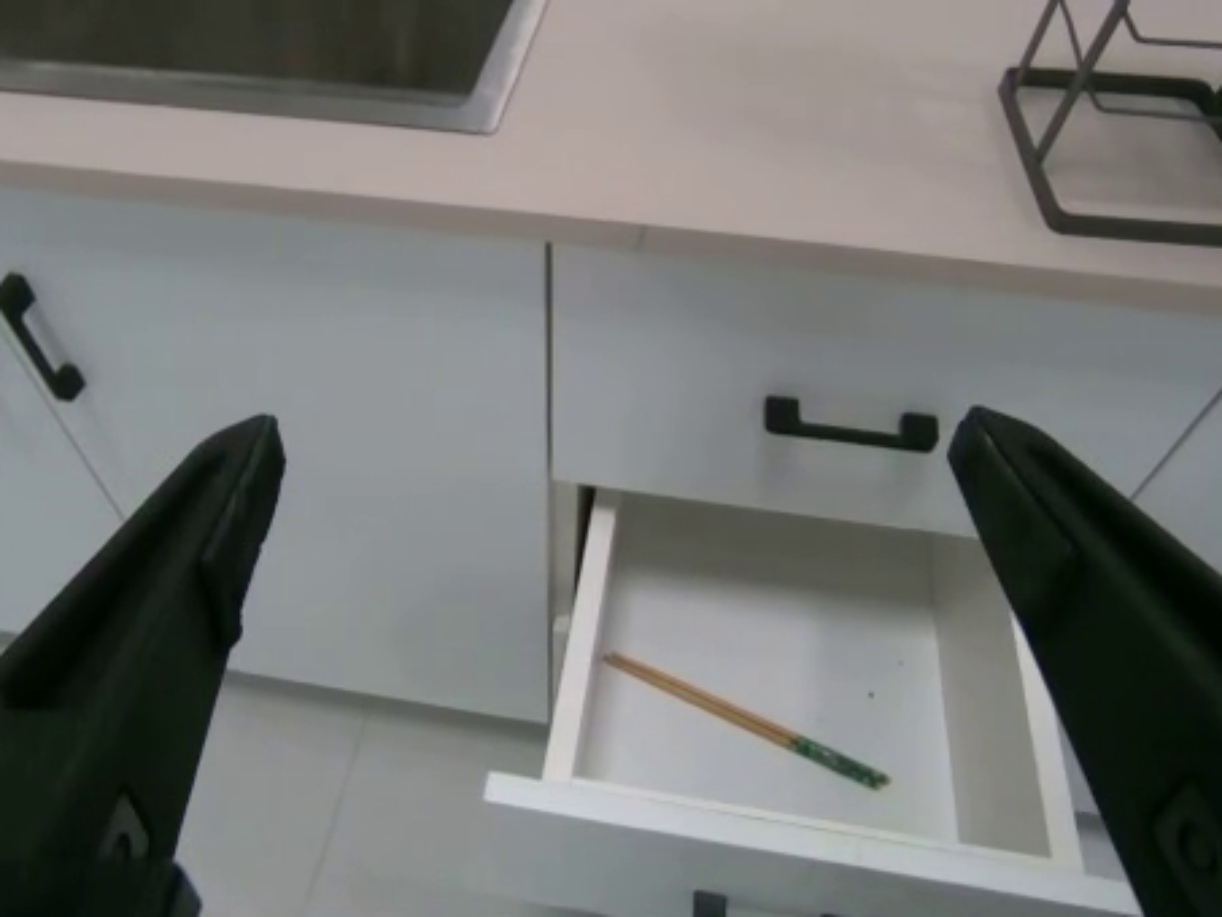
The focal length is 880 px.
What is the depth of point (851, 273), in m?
0.44
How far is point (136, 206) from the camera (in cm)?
49.7
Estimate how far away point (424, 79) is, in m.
0.56
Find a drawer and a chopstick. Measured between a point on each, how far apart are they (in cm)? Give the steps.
Drawer: at (686, 338), depth ≈ 50.8 cm
Chopstick: at (681, 689), depth ≈ 71.4 cm
Difference in the image plane ≈ 25.1 cm
Depth difference = 71.4 - 50.8 = 20.6 cm
Distance = sqrt(difference in the image plane^2 + depth difference^2) = sqrt(25.1^2 + 20.6^2) = 32.5 cm
